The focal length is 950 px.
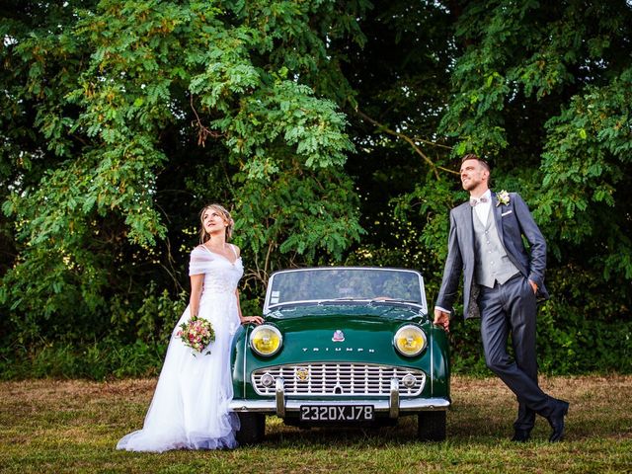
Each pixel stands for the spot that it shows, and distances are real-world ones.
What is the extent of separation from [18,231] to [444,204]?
5.93 metres

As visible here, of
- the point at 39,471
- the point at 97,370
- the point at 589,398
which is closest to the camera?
the point at 39,471

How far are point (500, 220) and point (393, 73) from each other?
859cm

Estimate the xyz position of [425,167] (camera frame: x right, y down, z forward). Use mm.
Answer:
(1611, -1028, 14086)

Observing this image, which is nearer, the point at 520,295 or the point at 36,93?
the point at 520,295

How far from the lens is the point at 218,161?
13.7 metres

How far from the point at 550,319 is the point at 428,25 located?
4586 mm

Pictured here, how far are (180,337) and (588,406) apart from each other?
4.45 metres

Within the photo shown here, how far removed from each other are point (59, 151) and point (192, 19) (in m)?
2.43

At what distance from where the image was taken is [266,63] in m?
12.3

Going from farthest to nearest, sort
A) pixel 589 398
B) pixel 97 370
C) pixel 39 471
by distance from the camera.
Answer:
pixel 97 370, pixel 589 398, pixel 39 471

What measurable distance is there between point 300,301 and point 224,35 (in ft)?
13.6

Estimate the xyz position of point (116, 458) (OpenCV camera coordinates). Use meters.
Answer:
(-1.37, 1.52, 6.54)

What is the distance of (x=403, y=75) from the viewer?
48.8 ft

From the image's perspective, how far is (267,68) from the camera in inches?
473

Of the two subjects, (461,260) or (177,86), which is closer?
(461,260)

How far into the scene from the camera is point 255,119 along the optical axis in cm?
1090

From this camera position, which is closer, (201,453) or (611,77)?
(201,453)

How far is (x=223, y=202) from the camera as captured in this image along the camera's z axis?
13344 millimetres

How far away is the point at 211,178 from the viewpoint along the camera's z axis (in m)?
13.4

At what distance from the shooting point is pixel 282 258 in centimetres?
1308

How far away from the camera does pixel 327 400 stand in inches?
263

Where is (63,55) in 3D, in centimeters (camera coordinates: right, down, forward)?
(-302, -217, 1141)
